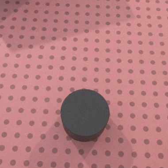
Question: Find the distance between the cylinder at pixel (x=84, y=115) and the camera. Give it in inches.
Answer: 6.0 inches.

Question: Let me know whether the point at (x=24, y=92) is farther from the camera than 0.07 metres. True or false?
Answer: True.

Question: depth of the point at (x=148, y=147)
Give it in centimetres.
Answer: 16.6 centimetres.

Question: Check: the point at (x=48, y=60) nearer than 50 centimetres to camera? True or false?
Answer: True.

